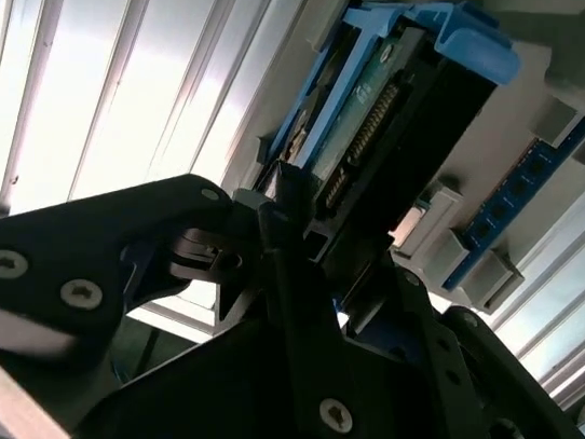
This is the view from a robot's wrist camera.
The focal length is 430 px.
The distance from the disk at pixel (380,115) to the memory stick at pixel (520,191) is seven inches.
Looking at the memory stick at pixel (520,191) and the disk at pixel (380,115), the one further back is the memory stick.
From the spot at pixel (54,326) to the spot at pixel (579,257) it is thirteen inches.
The z-distance from the camera to the spot at pixel (579,257) is twelve inches.
When the spot at pixel (54,72) and the spot at pixel (54,326) are compared by camera distance, the farther is the spot at pixel (54,72).
Subtracting the depth of the spot at pixel (324,353) from that of the spot at pixel (566,192) gives eight inches.
In this image, the depth of the spot at pixel (41,271) is roughly three inches.
